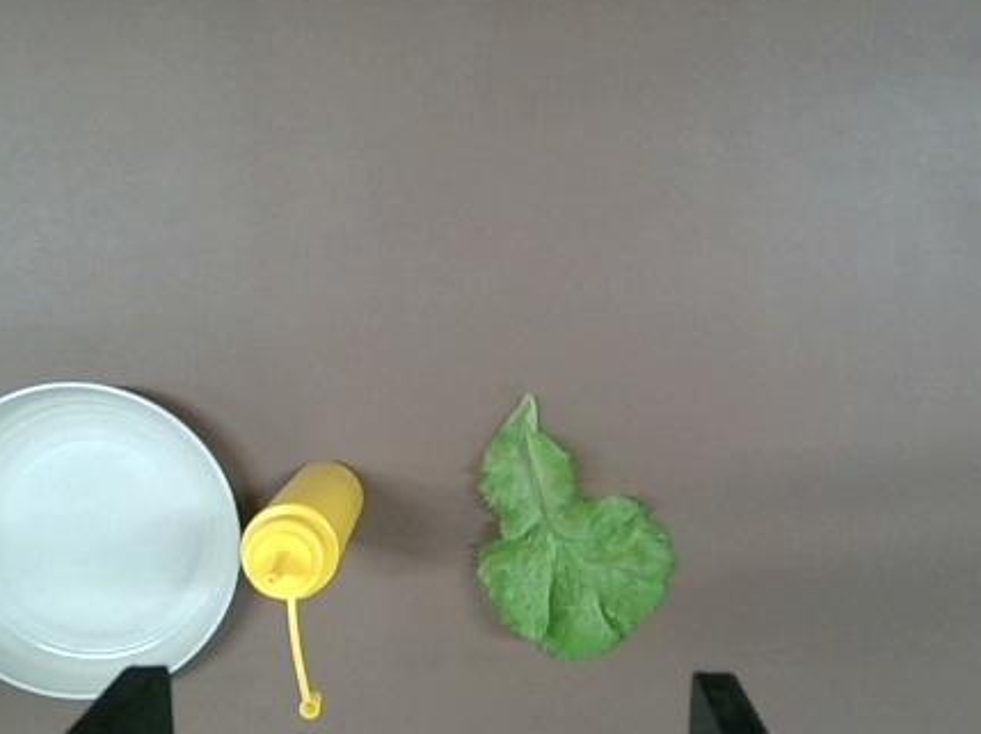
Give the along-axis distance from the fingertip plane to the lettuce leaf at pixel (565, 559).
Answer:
392 mm
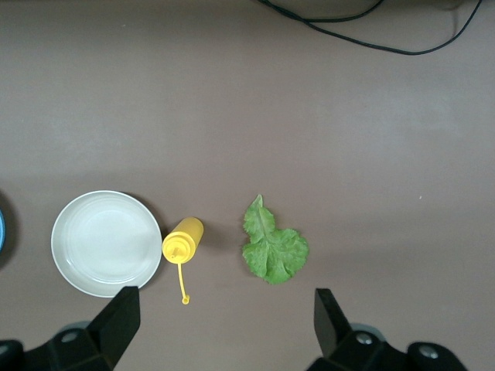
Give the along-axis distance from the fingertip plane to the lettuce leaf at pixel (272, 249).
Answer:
391 mm
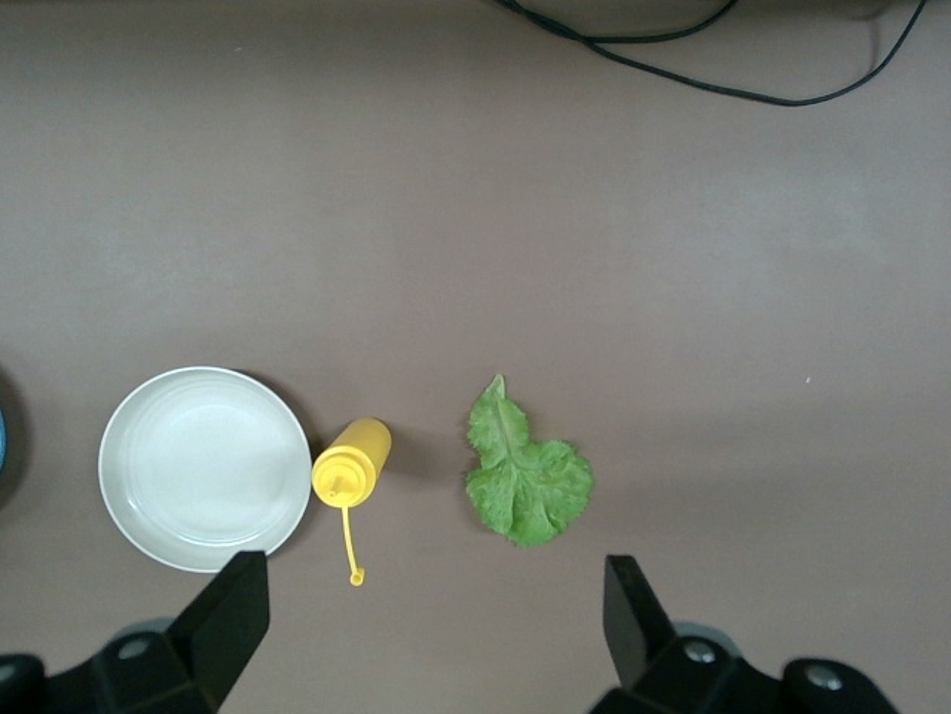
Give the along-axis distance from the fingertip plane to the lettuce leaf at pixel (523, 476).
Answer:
391 mm
